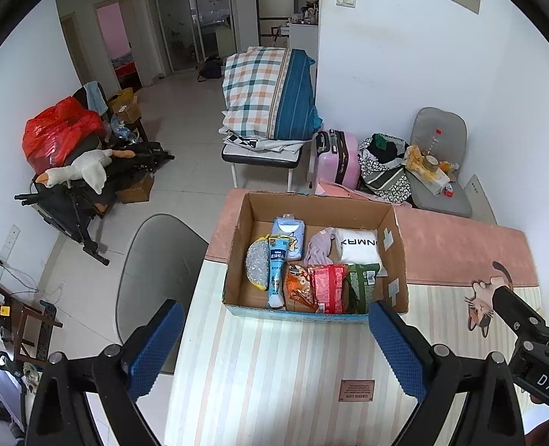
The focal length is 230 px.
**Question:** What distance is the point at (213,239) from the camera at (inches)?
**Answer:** 22.4 inches

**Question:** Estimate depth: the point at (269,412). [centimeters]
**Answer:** 34.2 centimeters

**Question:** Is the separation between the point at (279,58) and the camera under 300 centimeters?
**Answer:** yep

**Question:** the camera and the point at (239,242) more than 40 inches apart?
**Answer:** nope

